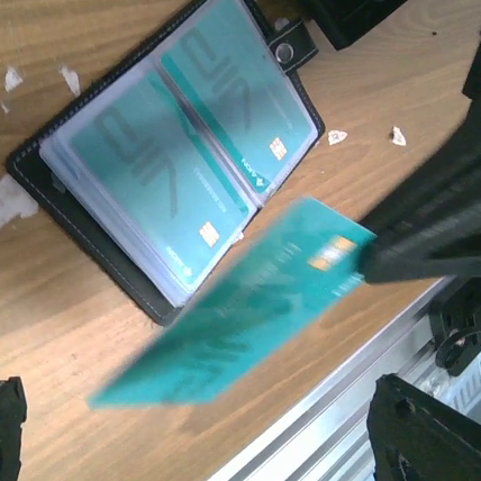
How long is the teal credit card seen at (299, 268) from one end to the other? Tell me briefly. -> 7.4 centimeters.
